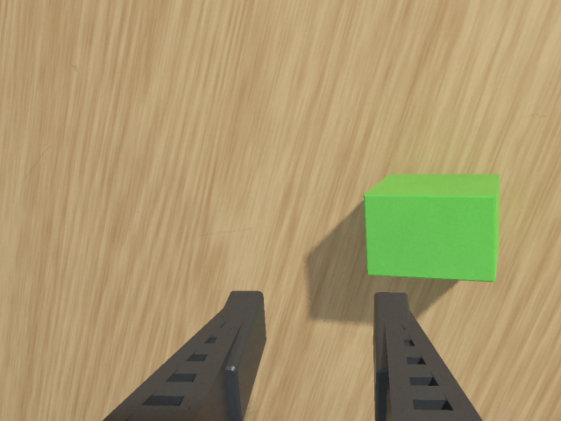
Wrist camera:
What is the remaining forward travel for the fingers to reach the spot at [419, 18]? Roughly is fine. 11 cm from the fingertips.
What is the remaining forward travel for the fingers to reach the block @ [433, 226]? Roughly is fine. 6 cm from the fingertips.
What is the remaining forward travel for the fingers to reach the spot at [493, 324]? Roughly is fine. 9 cm from the fingertips.
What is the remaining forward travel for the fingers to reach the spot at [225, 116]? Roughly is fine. 13 cm from the fingertips.
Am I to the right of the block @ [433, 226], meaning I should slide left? No.
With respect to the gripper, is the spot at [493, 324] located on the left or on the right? I'd say right.
